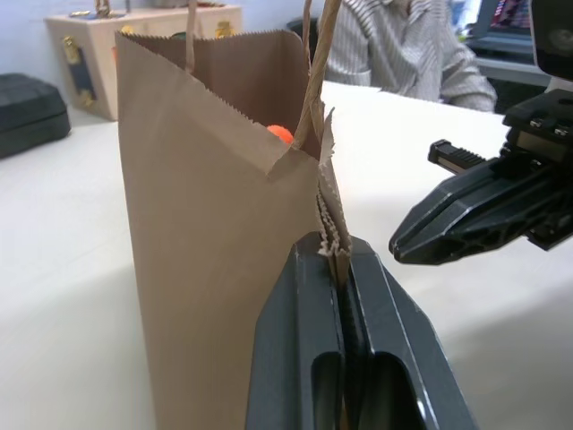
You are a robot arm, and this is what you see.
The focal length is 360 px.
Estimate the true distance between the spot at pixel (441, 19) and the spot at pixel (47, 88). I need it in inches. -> About 38.0 inches.
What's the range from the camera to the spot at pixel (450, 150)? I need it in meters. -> About 0.201 meters.
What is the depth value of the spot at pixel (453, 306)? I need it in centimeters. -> About 25.2 centimeters.
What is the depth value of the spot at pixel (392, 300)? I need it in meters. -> About 0.066 meters.
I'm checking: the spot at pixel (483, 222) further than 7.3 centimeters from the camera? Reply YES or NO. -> YES.
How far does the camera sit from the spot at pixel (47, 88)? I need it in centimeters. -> About 47.4 centimeters.
